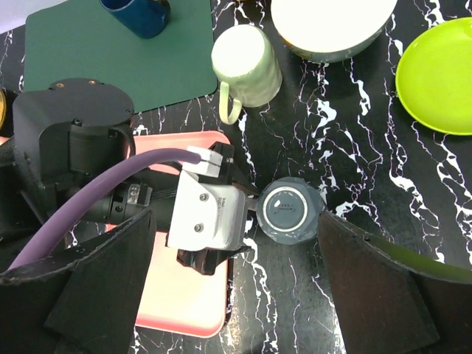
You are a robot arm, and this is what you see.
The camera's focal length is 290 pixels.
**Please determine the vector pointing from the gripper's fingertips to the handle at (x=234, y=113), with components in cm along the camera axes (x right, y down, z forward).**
-0.4, -12.0, 29.1

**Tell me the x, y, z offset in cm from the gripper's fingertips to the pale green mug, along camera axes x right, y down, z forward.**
1.0, -16.8, 21.6

